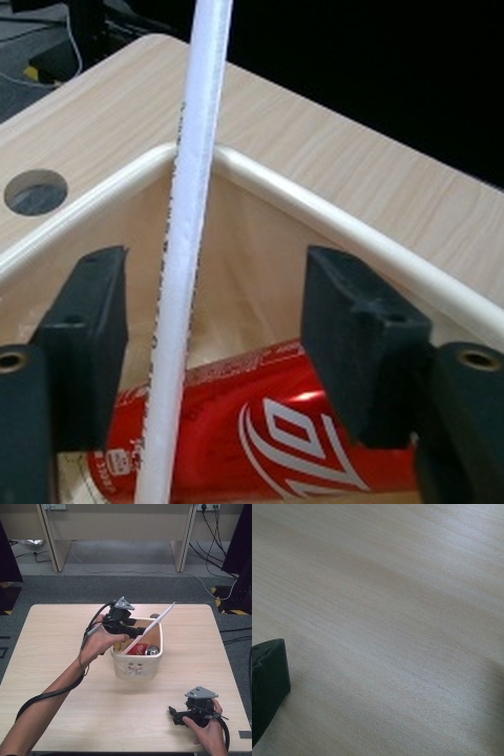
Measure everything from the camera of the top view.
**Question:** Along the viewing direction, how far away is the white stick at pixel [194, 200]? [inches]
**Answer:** About 4.4 in

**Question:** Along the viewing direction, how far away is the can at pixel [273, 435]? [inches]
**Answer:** About 6.0 in

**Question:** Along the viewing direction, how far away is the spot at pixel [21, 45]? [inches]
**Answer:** About 59.7 in

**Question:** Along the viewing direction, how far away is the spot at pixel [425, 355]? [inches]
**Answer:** About 3.0 in

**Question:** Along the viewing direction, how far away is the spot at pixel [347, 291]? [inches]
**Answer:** About 3.4 in

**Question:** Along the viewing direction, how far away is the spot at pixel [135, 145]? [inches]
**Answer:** About 15.2 in

